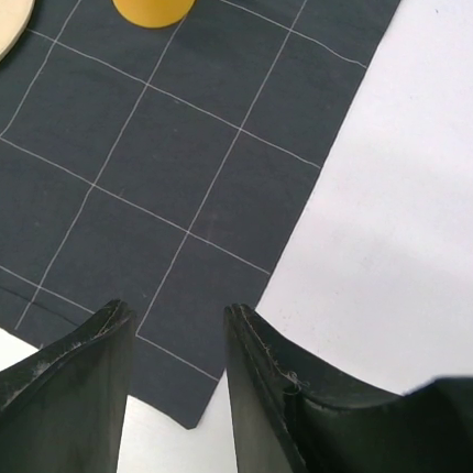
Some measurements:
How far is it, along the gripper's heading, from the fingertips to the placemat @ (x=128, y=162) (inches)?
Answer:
about 8.2 inches
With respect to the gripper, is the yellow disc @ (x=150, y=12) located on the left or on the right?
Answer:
left
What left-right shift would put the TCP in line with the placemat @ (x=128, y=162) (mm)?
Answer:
left by 46 millimeters
